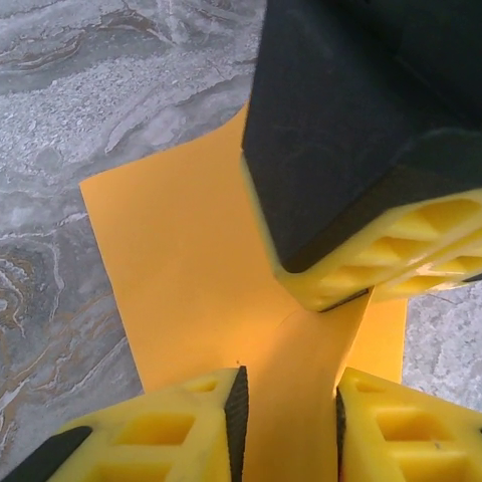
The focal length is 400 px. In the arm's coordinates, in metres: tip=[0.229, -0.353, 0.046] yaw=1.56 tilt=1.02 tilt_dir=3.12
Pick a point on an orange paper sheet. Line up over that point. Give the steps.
Orange paper sheet: pixel (204, 306)
Spot straight below the gripper: (283, 400)
Gap right in the picture: about -0.026 m
Gap up in the picture: about 0.032 m
Picture right, in the arm's axes = (cos(yaw), sin(yaw)) = (cos(1.56), sin(1.56)) = (0.011, 1.000)
Picture up, in the arm's axes = (-sin(yaw), cos(yaw)) = (-1.000, 0.011)
Move = gap right * picture right + gap up * picture up = -0.026 * (0.011, 1.000) + 0.032 * (-1.000, 0.011) = (-0.032, -0.026) m
Target = tip + move = (0.229, -0.353) + (-0.032, -0.026) = (0.197, -0.379) m
Distance to move = sqrt((-0.032)^2 + (-0.026)^2) = 0.041 m
Already lined up (within 0.02 m)? 0.041 >= 0.02, so no
